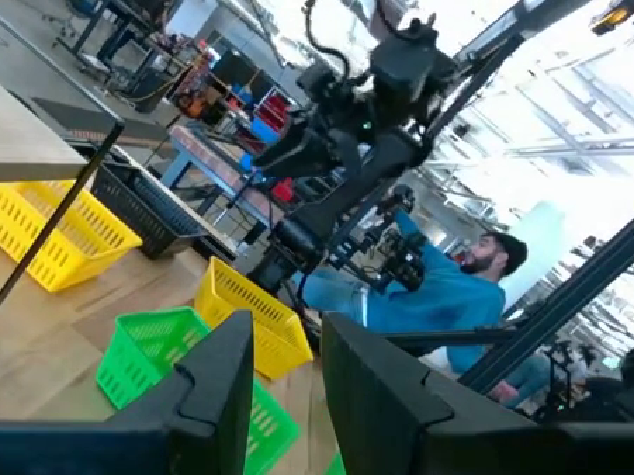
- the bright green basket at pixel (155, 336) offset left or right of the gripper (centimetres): 9.9 left
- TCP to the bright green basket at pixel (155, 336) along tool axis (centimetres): 26.0
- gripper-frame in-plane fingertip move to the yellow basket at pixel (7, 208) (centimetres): 22.5 left, 4.2 down
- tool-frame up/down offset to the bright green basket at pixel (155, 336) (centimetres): 15.2 down
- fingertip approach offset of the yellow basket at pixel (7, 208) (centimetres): 28.6
